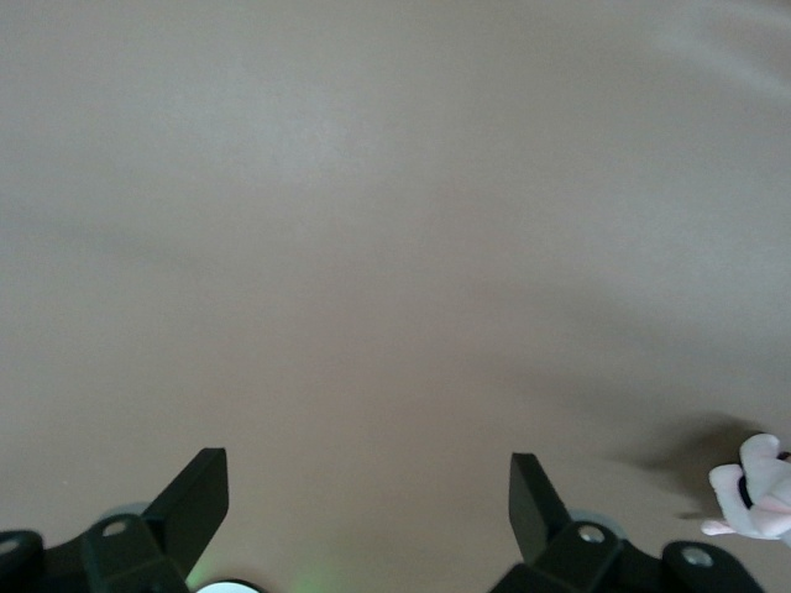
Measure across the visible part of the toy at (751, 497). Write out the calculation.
Physical size ≈ 11.7 cm
Endpoints: (746, 535), (761, 434)
Apparent size = √((761 − 746)² + (535 − 434)²) = 102 px
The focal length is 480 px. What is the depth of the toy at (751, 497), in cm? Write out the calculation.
Distance from the camera = focal length × physical size / apparent size = 480 × 11.7 / 102 = 55.1 cm
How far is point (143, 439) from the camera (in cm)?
65.3
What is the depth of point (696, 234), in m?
0.546
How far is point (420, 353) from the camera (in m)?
0.599
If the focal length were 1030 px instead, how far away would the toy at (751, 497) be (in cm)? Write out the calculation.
Distance from the camera = focal length × physical size / apparent size = 1030 × 11.7 / 102 = 118.1 cm
